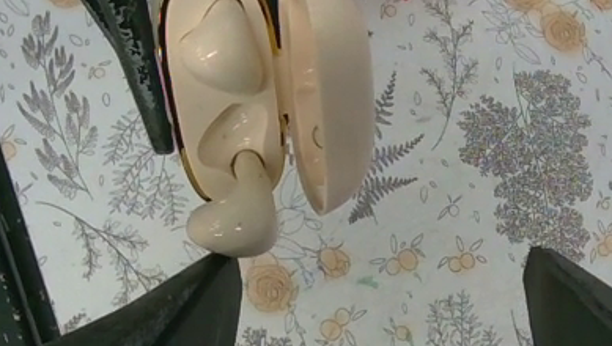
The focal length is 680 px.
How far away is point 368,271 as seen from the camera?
40.2 centimetres

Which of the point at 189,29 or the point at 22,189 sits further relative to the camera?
the point at 22,189

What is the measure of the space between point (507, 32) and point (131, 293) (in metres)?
0.280

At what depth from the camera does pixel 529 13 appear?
1.420 ft

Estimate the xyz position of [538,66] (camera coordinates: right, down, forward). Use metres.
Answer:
(0.151, -0.069, 0.427)

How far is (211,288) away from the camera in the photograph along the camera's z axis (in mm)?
127

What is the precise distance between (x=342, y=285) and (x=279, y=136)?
0.258 m

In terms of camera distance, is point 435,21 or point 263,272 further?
point 435,21

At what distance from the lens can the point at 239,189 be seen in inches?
5.66

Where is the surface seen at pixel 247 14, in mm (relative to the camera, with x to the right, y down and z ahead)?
(-11, -31, 138)

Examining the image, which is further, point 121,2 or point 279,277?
point 279,277

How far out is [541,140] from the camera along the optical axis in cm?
42.0

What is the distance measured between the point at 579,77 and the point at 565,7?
0.161ft

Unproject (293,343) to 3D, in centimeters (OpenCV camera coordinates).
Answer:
(-0.6, 9.8, 39.3)

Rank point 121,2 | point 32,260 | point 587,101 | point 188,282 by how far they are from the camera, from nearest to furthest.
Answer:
point 188,282 < point 121,2 < point 32,260 < point 587,101

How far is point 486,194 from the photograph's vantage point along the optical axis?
0.412 metres

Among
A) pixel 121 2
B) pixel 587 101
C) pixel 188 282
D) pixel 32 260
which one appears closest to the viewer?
pixel 188 282

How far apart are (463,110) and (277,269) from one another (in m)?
0.150

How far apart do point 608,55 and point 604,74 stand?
1.3cm

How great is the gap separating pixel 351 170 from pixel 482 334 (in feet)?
0.954

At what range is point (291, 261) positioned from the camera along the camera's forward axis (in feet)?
1.314

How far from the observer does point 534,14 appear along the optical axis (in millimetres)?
433

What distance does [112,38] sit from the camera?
0.154 m
